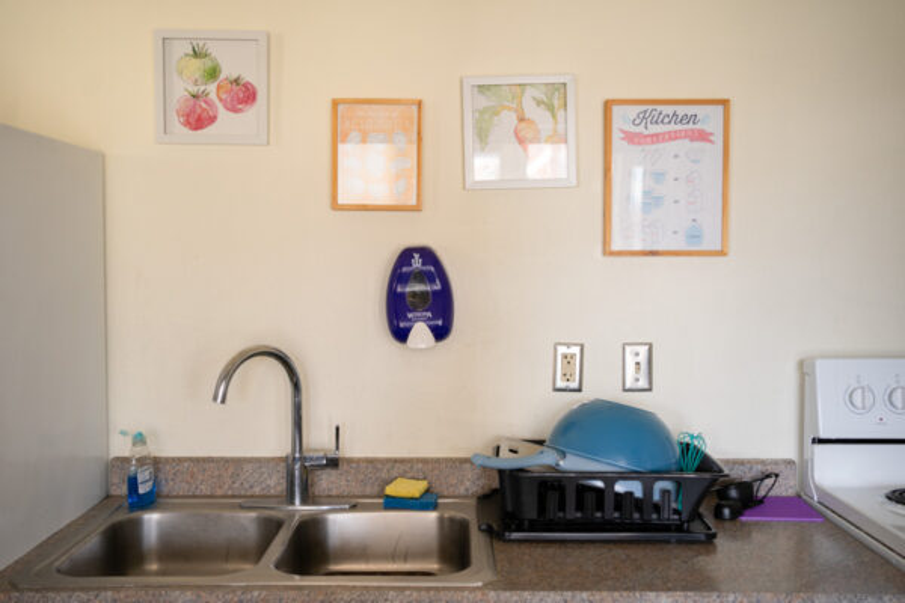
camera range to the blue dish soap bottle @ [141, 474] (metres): 1.6
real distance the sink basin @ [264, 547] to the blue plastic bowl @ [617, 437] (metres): 0.7
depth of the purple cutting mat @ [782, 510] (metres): 1.5
